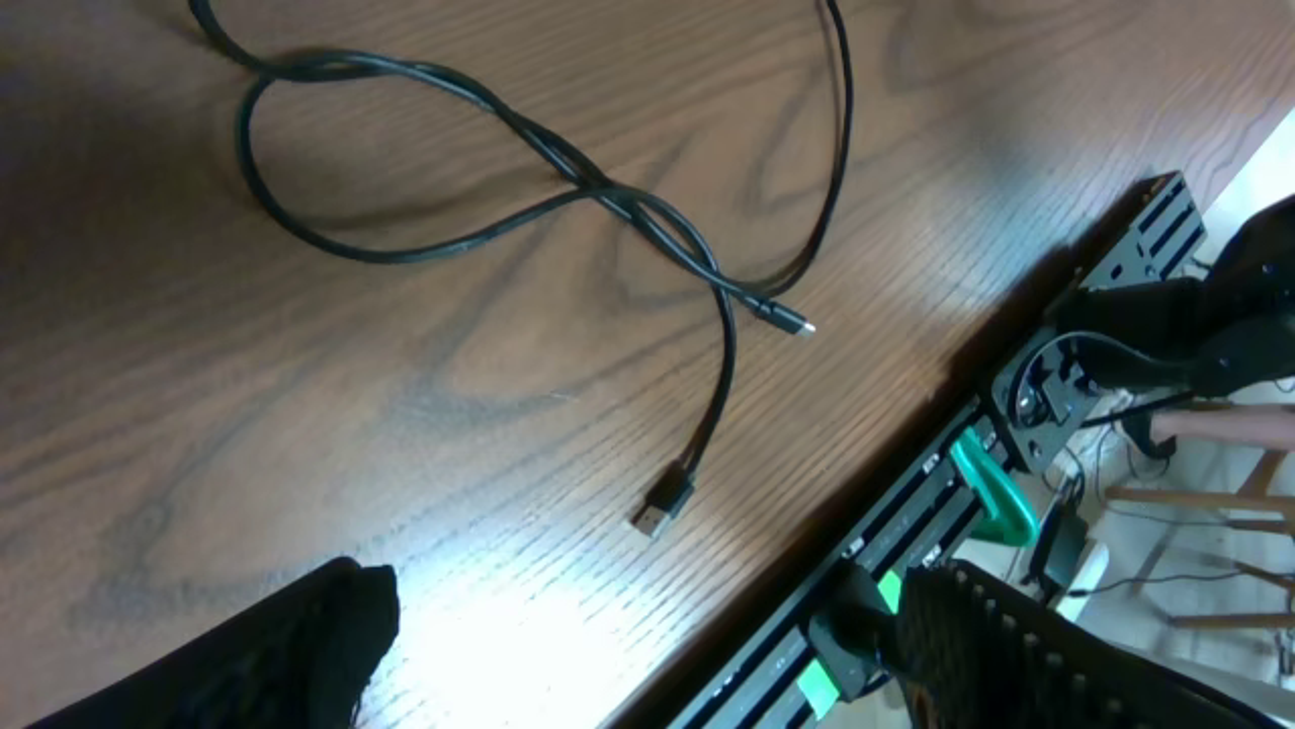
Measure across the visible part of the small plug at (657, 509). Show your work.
Real size ≈ 3.5 cm
Endpoints: (640, 531), (687, 473)
Size in the image = √((687 - 640)² + (531 - 473)²) = 75 px
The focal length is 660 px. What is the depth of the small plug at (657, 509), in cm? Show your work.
Distance = focal length · real size / size in the image = 660 · 3.5 / 75 = 30.8 cm
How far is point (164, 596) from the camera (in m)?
0.220
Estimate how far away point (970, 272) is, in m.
0.416
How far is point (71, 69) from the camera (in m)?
0.220
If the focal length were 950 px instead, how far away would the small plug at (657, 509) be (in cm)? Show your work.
Distance = focal length · real size / size in the image = 950 · 3.5 / 75 = 44.3 cm
